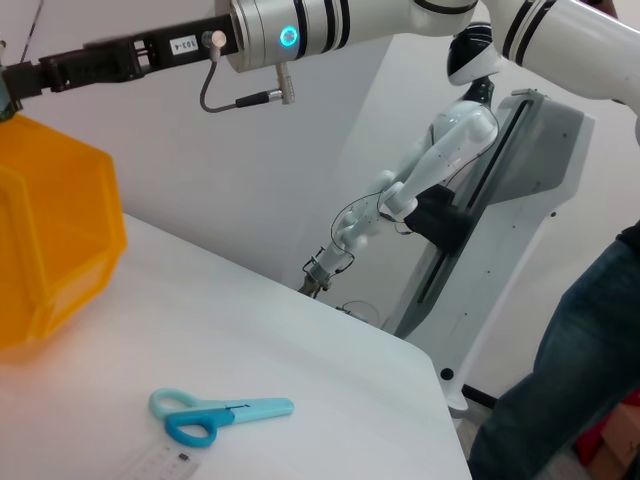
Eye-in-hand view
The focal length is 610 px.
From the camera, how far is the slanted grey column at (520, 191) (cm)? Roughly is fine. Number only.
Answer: 192
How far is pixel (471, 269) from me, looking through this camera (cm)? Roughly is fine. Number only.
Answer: 200
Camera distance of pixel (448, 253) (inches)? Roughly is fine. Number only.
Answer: 81
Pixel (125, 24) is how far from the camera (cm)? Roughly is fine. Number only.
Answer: 75
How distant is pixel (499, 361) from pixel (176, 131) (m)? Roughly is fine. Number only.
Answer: 2.50
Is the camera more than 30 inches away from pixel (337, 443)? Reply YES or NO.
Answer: NO
